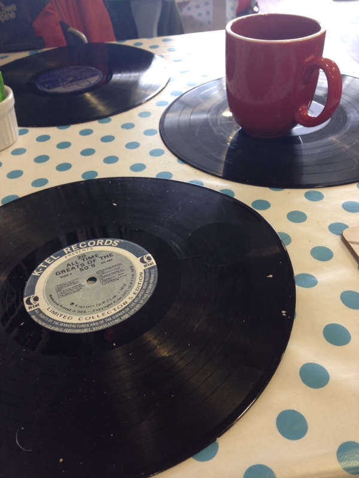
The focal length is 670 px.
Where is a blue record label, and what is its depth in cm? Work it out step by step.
Location: (90, 285)
Opposite edges: (24, 305), (156, 266)
Apparent size = sqrt((156 - 24)^2 + (305 - 266)^2) = 138 px
True size: about 10.2 cm
Depth = focal length * true size / apparent size = 670 * 10.2 / 138 = 49.5 cm
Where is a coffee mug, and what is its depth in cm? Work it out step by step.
Location: (277, 73)
Opposite edges: (267, 14), (286, 132)
Apparent size = sqrt((286 - 267)^2 + (132 - 14)^2) = 120 px
True size: about 10.7 cm
Depth = focal length * true size / apparent size = 670 * 10.7 / 120 = 59.7 cm
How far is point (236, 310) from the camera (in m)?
0.468
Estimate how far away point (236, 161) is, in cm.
60.8
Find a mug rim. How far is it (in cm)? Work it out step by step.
Location: (274, 42)
Opposite edges: (225, 27), (326, 28)
Apparent size = sqrt((326 - 225)^2 + (28 - 27)^2) = 101 px
True size: about 8.9 cm
Depth = focal length * true size / apparent size = 670 * 8.9 / 101 = 59.0 cm
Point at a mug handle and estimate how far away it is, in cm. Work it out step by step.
Location: (330, 97)
Opposite edges: (313, 126), (331, 60)
Apparent size = sqrt((331 - 313)^2 + (126 - 60)^2) = 68 px
True size: about 5.9 cm
Depth = focal length * true size / apparent size = 670 * 5.9 / 68 = 58.1 cm
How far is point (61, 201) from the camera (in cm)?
56.9
